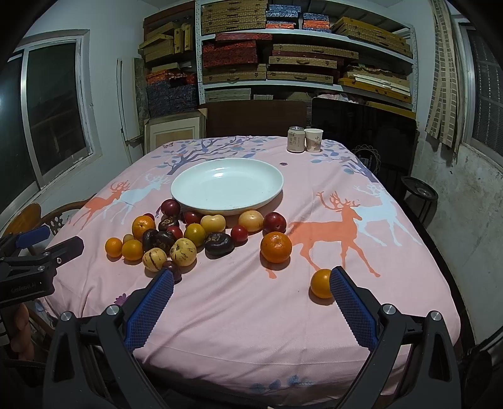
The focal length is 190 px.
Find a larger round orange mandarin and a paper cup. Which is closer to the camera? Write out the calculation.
Larger round orange mandarin: pixel (275, 244), depth ≈ 26.3 cm
Paper cup: pixel (313, 135), depth ≈ 63.5 cm
Depths: 26.3 < 63.5
Closer to the camera: larger round orange mandarin
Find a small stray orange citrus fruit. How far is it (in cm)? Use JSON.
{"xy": [114, 244], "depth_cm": 27.3}
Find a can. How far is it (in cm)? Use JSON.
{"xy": [295, 132], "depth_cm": 63.3}
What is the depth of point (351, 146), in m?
1.34
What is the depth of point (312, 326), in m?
0.19
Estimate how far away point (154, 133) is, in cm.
150.7
